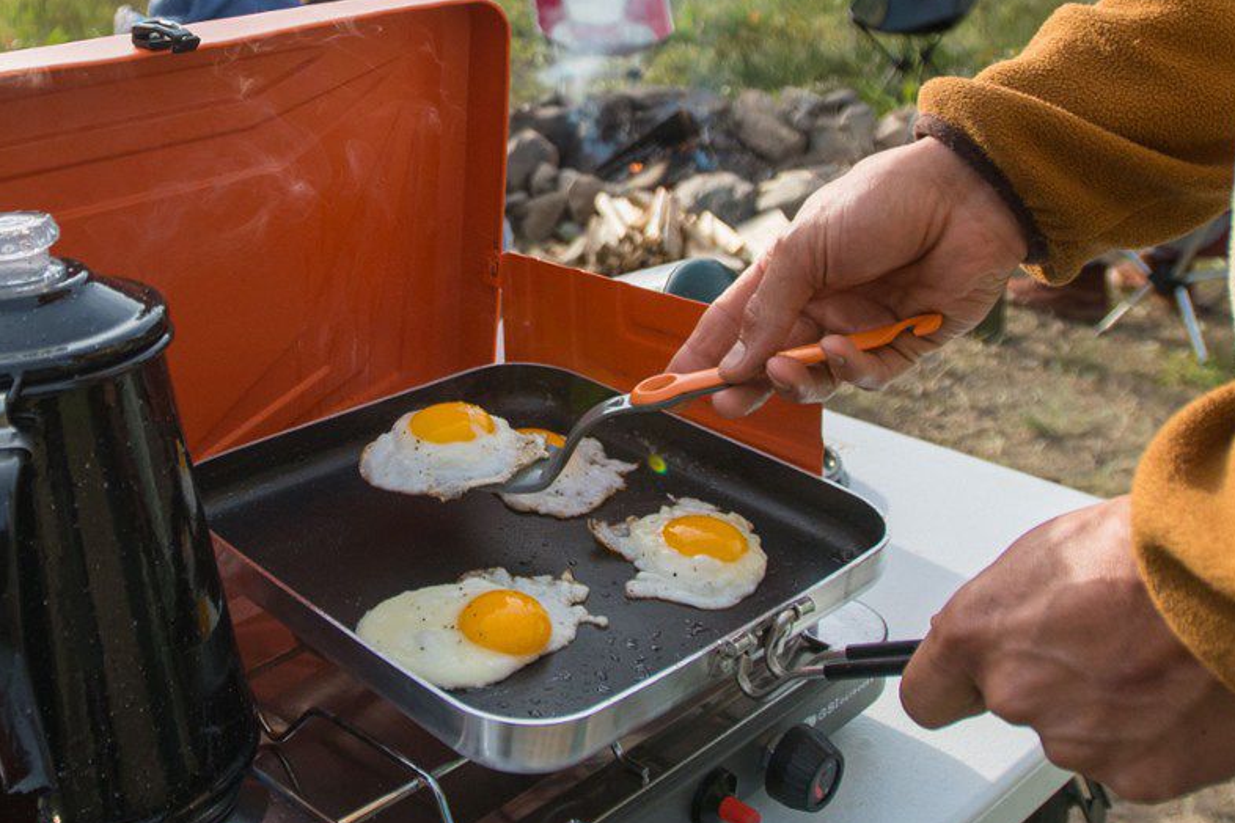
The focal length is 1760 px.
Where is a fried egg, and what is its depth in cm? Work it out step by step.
Position in the image: (475, 625)
Endpoints: (355, 635), (604, 616)
Size in the image = √((604 - 355)² + (635 - 616)²) = 250 px
Real size ≈ 9.3 cm
Depth = focal length · real size / size in the image = 1760 · 9.3 / 250 = 65.5 cm
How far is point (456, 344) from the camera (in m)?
0.879
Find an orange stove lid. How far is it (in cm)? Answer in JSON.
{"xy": [139, 179], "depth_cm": 69.9}
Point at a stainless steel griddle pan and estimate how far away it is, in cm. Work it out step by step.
Position in the image: (447, 541)
Endpoints: (214, 528), (855, 591)
Size in the image = √((855 - 214)² + (591 - 528)²) = 644 px
Real size ≈ 26.3 cm
Depth = focal length · real size / size in the image = 1760 · 26.3 / 644 = 71.9 cm
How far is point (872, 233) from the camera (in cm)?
68.9
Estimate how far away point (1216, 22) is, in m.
0.631
